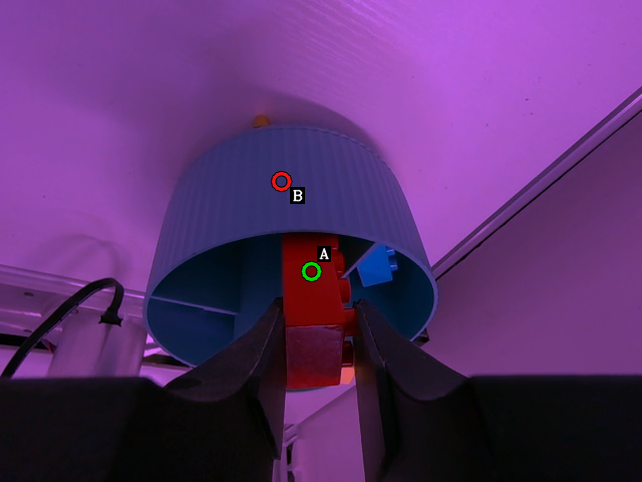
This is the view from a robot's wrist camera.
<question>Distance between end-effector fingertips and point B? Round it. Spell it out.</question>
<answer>Six centimetres</answer>
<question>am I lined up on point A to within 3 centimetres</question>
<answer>Yep</answer>
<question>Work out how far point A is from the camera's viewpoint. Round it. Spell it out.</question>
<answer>Fifteen centimetres</answer>
